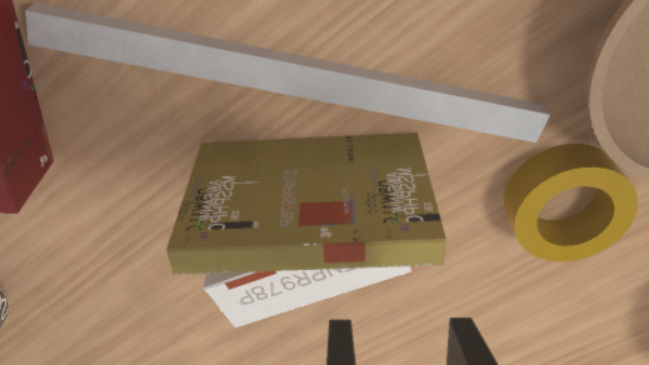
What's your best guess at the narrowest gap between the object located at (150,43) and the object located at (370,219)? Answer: 10 millimeters
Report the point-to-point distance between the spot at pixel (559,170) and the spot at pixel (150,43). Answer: 169 millimeters
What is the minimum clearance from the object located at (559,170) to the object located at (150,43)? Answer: 12 millimeters
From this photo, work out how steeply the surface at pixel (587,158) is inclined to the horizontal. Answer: 90°
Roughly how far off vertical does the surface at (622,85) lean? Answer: 51°
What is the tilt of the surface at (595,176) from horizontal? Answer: 0°
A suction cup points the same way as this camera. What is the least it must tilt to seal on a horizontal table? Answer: 34°
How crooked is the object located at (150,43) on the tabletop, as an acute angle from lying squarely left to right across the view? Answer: 12°
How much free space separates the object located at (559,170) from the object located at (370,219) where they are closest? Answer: 45 millimeters
